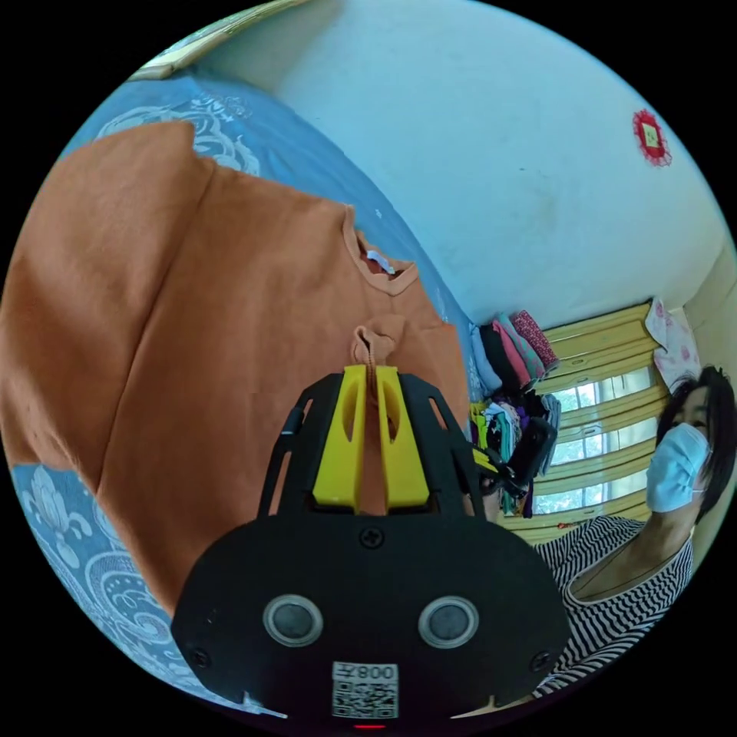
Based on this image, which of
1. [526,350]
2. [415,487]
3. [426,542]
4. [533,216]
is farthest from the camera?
[526,350]

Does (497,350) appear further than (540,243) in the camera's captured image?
Yes

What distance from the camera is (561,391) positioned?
1563 mm

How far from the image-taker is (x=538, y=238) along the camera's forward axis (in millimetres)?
750

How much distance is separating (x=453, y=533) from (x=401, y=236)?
30.69 inches

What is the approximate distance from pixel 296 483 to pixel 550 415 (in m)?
1.57

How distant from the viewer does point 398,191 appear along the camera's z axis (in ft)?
1.94

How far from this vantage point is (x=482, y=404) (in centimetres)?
103.1

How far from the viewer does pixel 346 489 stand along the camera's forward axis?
66 mm

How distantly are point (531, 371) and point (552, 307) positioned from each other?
722 mm

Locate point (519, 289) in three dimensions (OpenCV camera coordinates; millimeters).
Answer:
(983, -585, 1185)

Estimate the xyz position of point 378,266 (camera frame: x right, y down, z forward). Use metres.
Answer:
(0.013, -0.237, 0.430)

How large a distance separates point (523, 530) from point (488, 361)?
175.1 centimetres

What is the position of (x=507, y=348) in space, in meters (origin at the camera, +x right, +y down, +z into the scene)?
(0.911, -0.191, 1.287)

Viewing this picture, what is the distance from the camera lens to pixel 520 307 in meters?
1.41

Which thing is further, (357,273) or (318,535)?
(357,273)

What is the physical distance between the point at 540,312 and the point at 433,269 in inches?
49.77

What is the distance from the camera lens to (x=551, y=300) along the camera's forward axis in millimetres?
1297

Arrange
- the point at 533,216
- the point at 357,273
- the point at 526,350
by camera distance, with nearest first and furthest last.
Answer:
1. the point at 357,273
2. the point at 533,216
3. the point at 526,350

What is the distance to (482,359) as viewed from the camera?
134.0cm

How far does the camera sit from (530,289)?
1181mm

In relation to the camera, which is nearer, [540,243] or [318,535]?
[318,535]
